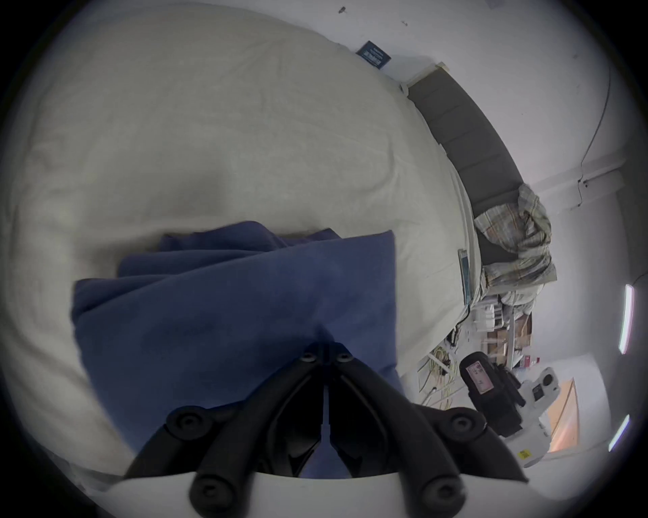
| larger camera distance the point at (174, 153) or the point at (340, 156) | The point at (340, 156) |
| Distance (the point at (447, 270), the point at (284, 116)) | 43.3 centimetres |
| farther from lens, the point at (228, 274) or the point at (447, 270) | The point at (447, 270) |
| nearest to cam (the point at (443, 307)|the point at (284, 116)) | The point at (284, 116) |
| viewer distance to the point at (374, 108) | 36.2 centimetres |
| distance between the point at (228, 274) and the point at (340, 156) | 20.8 centimetres |
